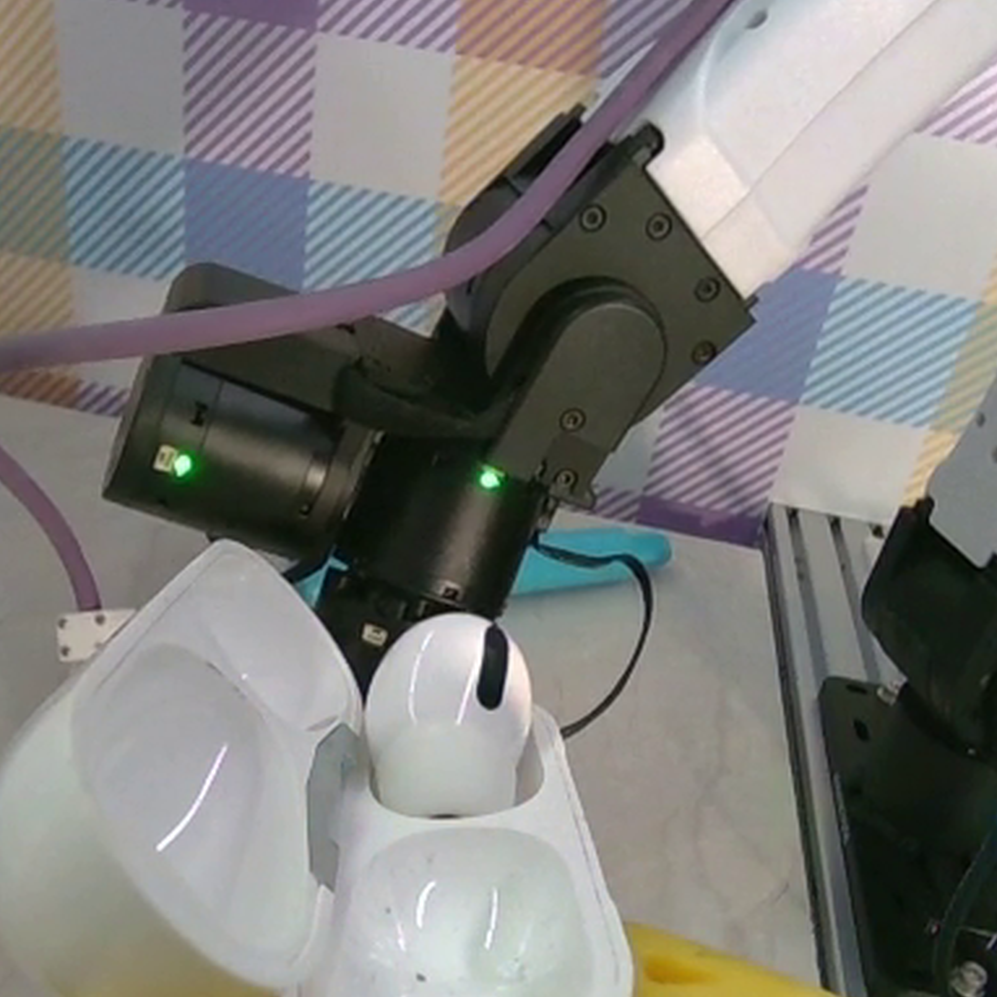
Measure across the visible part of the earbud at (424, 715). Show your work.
Real size ≈ 1.4 cm
Opposite edges: (365, 715), (529, 715)
Apparent size = 529 - 365 = 164 px
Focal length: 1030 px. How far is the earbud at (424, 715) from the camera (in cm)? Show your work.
Distance = focal length * real size / apparent size = 1030 * 1.4 / 164 = 8.8 cm
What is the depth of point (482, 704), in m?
0.085
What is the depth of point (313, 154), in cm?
67.1
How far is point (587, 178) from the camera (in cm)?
25.7
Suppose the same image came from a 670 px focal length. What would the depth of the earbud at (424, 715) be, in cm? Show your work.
Distance = focal length * real size / apparent size = 670 * 1.4 / 164 = 5.7 cm
